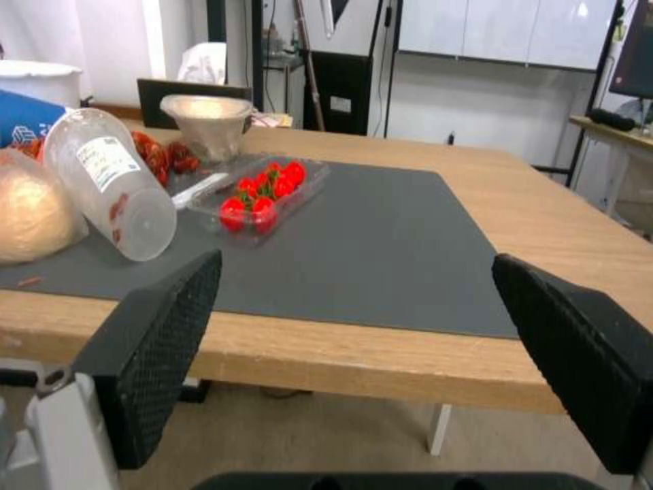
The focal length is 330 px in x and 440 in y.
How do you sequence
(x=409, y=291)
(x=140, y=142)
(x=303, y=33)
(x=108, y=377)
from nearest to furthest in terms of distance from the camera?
(x=108, y=377) → (x=409, y=291) → (x=140, y=142) → (x=303, y=33)

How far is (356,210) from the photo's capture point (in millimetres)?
426

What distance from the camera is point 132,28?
0.714 meters

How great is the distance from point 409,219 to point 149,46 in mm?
665

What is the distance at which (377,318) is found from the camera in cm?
25.6

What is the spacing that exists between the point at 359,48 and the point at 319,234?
2.433 metres

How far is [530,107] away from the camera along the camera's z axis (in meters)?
2.711

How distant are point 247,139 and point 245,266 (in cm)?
44.9

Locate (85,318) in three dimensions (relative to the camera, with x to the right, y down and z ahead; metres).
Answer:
(-0.177, 0.038, 0.242)

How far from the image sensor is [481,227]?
1.317ft

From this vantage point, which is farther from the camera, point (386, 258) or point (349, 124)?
point (349, 124)

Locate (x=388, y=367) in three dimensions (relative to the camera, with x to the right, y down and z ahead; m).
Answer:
(0.042, 0.059, 0.219)

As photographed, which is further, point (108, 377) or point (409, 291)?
point (409, 291)

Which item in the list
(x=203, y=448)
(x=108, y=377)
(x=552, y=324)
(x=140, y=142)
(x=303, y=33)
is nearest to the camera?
(x=108, y=377)

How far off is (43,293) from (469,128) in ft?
9.944

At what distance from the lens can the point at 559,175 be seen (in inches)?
106.00

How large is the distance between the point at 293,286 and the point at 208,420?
943 millimetres

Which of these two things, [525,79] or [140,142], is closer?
[140,142]

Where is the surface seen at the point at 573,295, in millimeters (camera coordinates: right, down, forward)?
(67, 9, 88)

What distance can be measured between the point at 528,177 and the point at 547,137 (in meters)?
2.737

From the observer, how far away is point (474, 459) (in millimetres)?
1026

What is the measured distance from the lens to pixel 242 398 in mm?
1140

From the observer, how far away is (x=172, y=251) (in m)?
0.319
